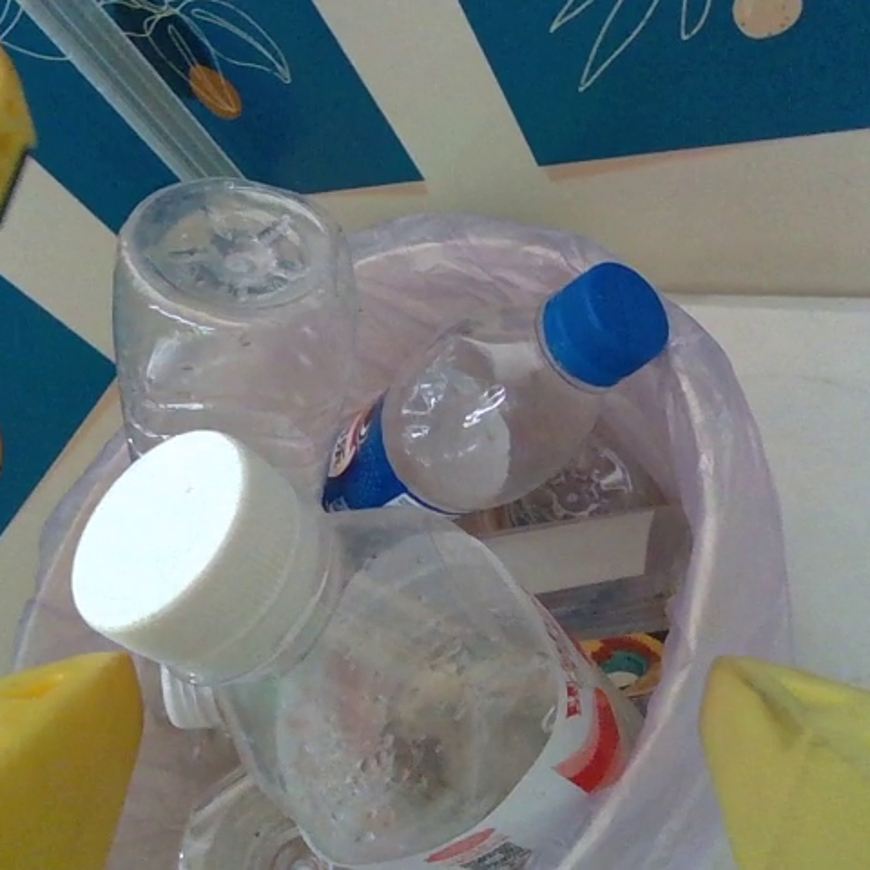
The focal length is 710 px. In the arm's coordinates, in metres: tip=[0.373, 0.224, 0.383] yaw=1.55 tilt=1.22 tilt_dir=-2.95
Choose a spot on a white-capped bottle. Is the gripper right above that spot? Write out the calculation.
White-capped bottle: at (434, 725)
Spot straight below the gripper: (592, 803)
Offset right in the picture ≈ -0.015 m
Offset up in the picture ≈ 0.007 m
Picture right, in the arm's axes = (cos(yaw), sin(yaw)) = (cos(1.55), sin(1.55)) = (0.021, 1.000)
Picture up, in the arm's axes = (-sin(yaw), cos(yaw)) = (-1.000, 0.021)
Move = offset right × picture right + offset up × picture up = -0.015 × (0.021, 1.000) + 0.007 × (-1.000, 0.021) = (-0.007, -0.015) m
Goal = tip + move = (0.373, 0.224) + (-0.007, -0.015) = (0.366, 0.209) m
Length of the move = √((-0.007)² + (-0.015)²) = 0.017 m
Lined up (within 0.02 m)? 0.017 < 0.02, so yes
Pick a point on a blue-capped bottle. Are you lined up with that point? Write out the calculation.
Blue-capped bottle: at (506, 408)
Spot straight below the gripper: (592, 803)
Offset right in the picture ≈ -0.009 m
Offset up in the picture ≈ 0.108 m
Picture right, in the arm's axes = (cos(yaw), sin(yaw)) = (cos(1.55), sin(1.55)) = (0.021, 1.000)
Picture up, in the arm's axes = (-sin(yaw), cos(yaw)) = (-1.000, 0.021)
Move = offset right × picture right + offset up × picture up = -0.009 × (0.021, 1.000) + 0.108 × (-1.000, 0.021) = (-0.108, -0.007) m
Goal = tip + move = (0.373, 0.224) + (-0.108, -0.007) = (0.265, 0.217) m
Length of the move = √((-0.108)² + (-0.007)²) = 0.108 m
Lined up (within 0.02 m)? 0.108 ≥ 0.02, so no
